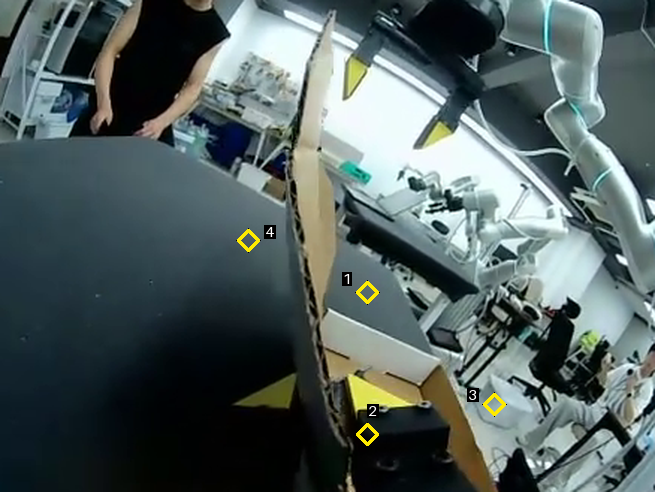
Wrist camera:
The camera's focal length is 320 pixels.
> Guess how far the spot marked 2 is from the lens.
2.8 inches
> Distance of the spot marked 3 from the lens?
70.5 inches
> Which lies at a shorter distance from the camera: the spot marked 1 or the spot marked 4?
The spot marked 4
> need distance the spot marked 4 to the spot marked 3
85.7 inches
